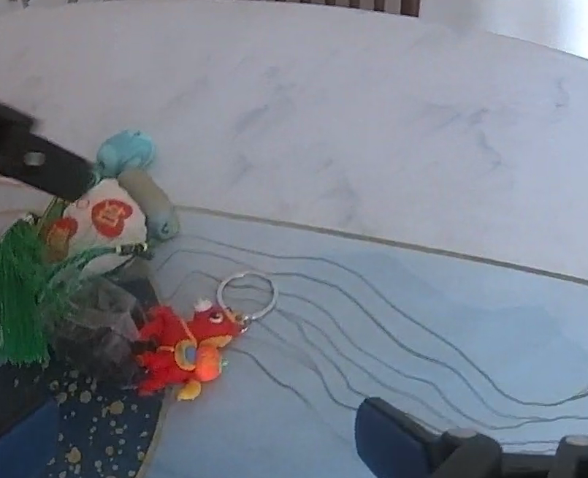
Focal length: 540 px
**Question:** Which is at a greater distance from the camera, the surface at [264, 458] or the surface at [12, 4]?
**Answer:** Comparing the surface at [12, 4] and the surface at [264, 458], the more distant object is the surface at [12, 4].

**Question:** Which sits further from the lens, the surface at [325, 214] or the surface at [418, 297]?
**Answer:** Ranking the surface at [418, 297] and the surface at [325, 214] by depth, the farther comes out as the surface at [325, 214].

**Question:** What depth would a depth sensor at the camera report for the surface at [300, 94] (millimeters)?
**Answer:** From where the picture was taken, the surface at [300, 94] is about 392 mm away.

